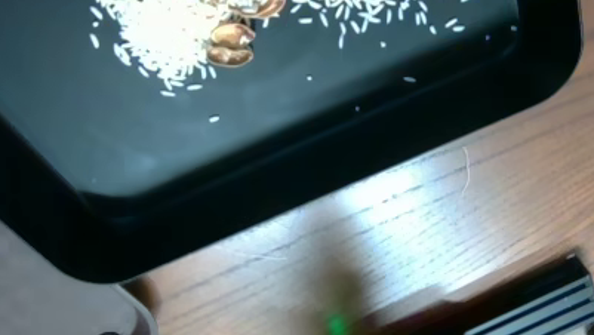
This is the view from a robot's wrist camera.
Input: If you measured from the camera, would the surface at (187, 312) or the surface at (251, 162) be closer?
Output: the surface at (251, 162)
Input: If you measured from the camera, would the surface at (172, 229) or the surface at (94, 18) be closer?
Output: the surface at (94, 18)
Input: If you measured from the camera, would the surface at (274, 68) or the surface at (57, 314) be closer?
Output: the surface at (274, 68)
